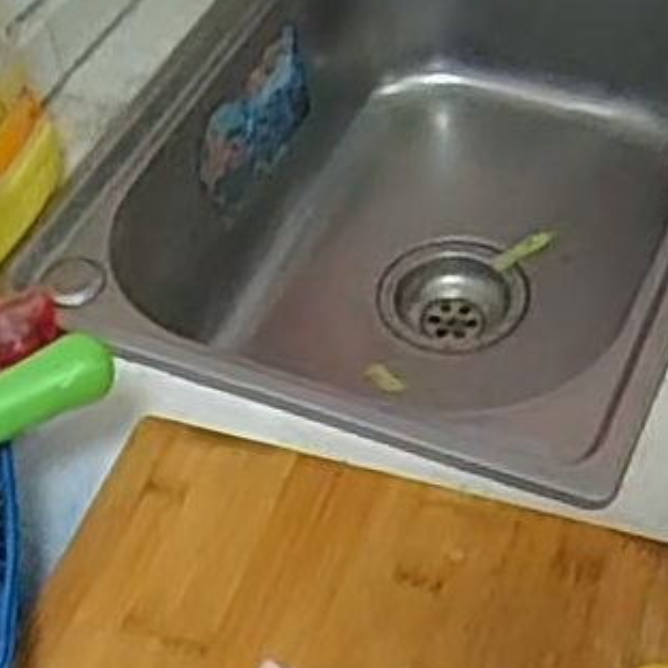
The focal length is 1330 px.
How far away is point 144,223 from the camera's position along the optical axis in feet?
2.962

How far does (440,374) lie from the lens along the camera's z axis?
91.7cm

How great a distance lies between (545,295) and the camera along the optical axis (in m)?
0.954

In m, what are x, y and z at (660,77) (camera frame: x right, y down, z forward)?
(0.259, -0.203, 1.057)

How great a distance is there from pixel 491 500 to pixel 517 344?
1.057 ft

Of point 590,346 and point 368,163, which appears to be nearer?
point 590,346

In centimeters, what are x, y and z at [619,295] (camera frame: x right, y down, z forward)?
(20.0, -2.7, 93.3)

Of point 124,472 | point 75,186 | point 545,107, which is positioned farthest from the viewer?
point 545,107

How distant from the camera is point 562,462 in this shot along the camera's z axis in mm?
643

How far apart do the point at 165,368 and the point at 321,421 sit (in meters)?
0.091

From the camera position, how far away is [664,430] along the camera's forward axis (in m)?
0.656

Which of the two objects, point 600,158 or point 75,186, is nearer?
point 75,186

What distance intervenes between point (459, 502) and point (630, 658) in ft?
0.347

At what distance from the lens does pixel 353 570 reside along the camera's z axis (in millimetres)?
599

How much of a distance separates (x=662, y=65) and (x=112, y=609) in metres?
0.661

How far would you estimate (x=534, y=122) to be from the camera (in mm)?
1053

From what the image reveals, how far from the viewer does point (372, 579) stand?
59.5 centimetres

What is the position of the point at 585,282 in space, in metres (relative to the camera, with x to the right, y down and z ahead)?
(0.179, -0.037, 0.950)

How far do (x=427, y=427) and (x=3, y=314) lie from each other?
232mm

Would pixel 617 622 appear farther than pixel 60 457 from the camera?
No

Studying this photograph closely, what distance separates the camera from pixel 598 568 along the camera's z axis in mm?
587

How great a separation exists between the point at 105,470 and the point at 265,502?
0.084 meters

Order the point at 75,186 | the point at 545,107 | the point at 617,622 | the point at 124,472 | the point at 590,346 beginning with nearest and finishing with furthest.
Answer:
the point at 617,622 < the point at 124,472 < the point at 75,186 < the point at 590,346 < the point at 545,107
